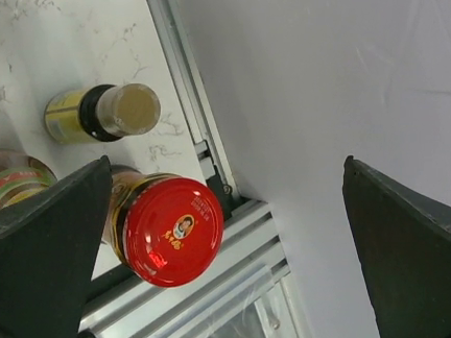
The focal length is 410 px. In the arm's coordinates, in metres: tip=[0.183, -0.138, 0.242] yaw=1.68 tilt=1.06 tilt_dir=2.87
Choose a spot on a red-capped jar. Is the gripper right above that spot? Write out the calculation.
Red-capped jar: at (164, 225)
Spot straight below the gripper: (74, 152)
Offset right in the picture ≈ 0.021 m
Offset up in the picture ≈ -0.040 m
Picture right, in the arm's axes = (cos(yaw), sin(yaw)) = (cos(1.68), sin(1.68)) = (-0.109, 0.994)
Picture up, in the arm's axes = (-sin(yaw), cos(yaw)) = (-0.994, -0.109)
Move = offset right * picture right + offset up * picture up = 0.021 * (-0.109, 0.994) + (-0.040) * (-0.994, -0.109) = (0.037, 0.025) m
Goal = tip + move = (0.183, -0.138) + (0.037, 0.025) = (0.220, -0.113) m
Distance to move = sqrt(0.037^2 + 0.025^2) = 0.045 m
Lined up (within 0.02 m)? 0.045 >= 0.02, so no
